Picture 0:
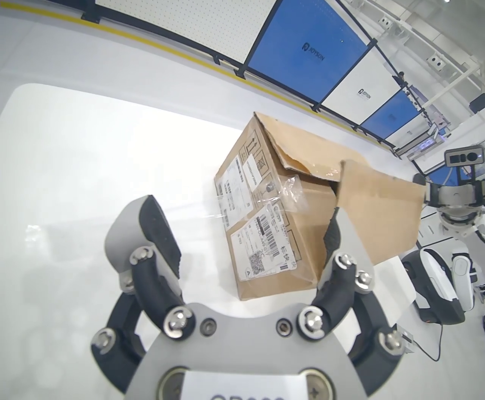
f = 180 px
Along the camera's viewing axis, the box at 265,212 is 23 centimetres out.
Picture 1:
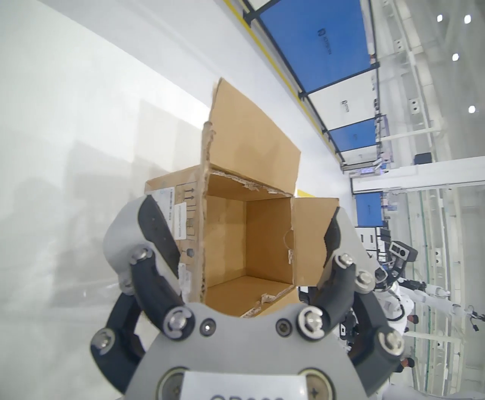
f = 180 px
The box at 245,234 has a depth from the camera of 54 centimetres.
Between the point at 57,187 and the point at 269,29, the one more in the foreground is the point at 57,187.
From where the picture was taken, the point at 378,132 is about 383 centimetres away.
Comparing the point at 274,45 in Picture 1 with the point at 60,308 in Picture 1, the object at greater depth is the point at 274,45 in Picture 1.
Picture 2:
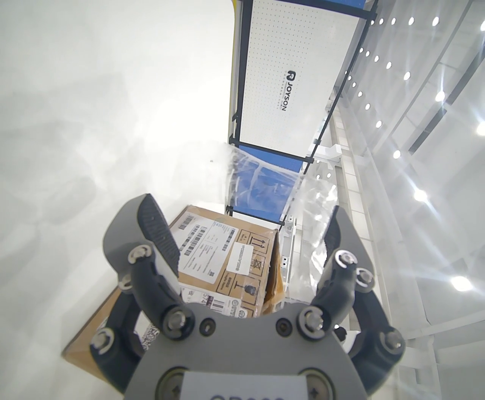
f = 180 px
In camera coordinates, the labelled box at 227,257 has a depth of 25 centimetres.
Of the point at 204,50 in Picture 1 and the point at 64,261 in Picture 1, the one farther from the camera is the point at 204,50 in Picture 1.
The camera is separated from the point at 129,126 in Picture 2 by 15 centimetres.
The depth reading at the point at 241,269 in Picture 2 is 24 centimetres.
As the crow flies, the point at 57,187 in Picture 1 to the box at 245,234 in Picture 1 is 42 centimetres.
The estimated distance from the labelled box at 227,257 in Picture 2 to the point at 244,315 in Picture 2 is 8 centimetres.
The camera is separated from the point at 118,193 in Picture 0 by 27 centimetres.
